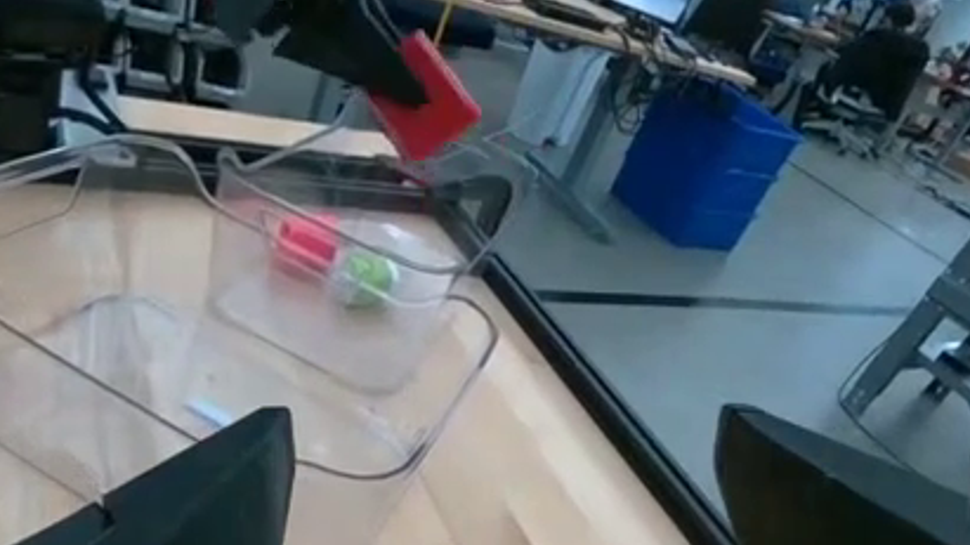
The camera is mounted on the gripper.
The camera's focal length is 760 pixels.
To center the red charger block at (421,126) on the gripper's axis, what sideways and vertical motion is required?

Shift it 1.5 cm to the left and 0.1 cm up.

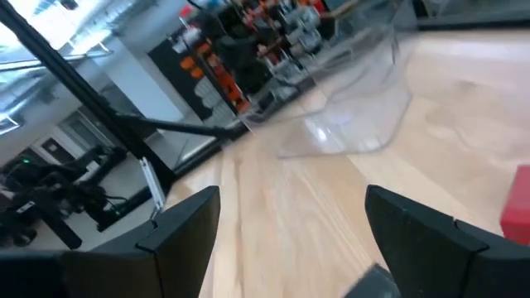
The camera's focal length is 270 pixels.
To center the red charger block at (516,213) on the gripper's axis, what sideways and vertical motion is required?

Shift it 15.7 cm to the right and 4.7 cm down.

